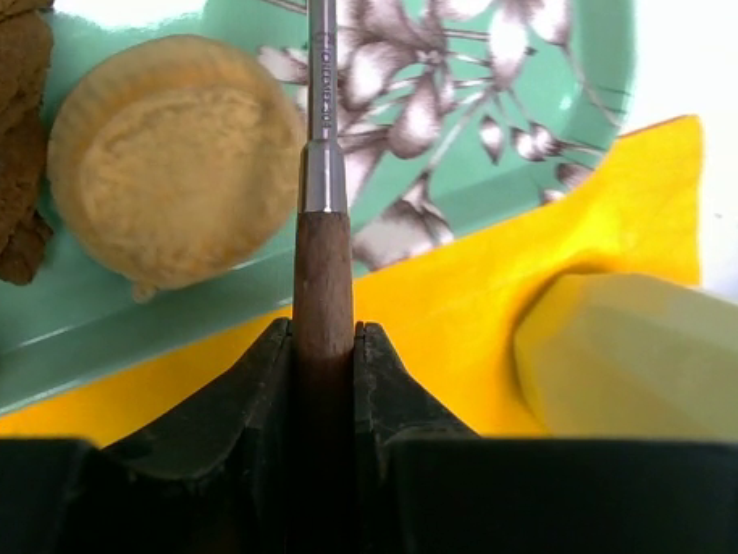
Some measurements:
So how far away from us is the round tan bun at (178, 162) in this picture? Roughly is fine. Write numbers in words.
fifteen centimetres
how far apart the round tan bun at (178, 162) and the metal server at (323, 275)
Roughly is fine. Write numbers in words.
five centimetres
How much distance lies between point (656, 102) and point (625, 365), point to point? Roughly is fine. Write numbers in words.
twelve centimetres
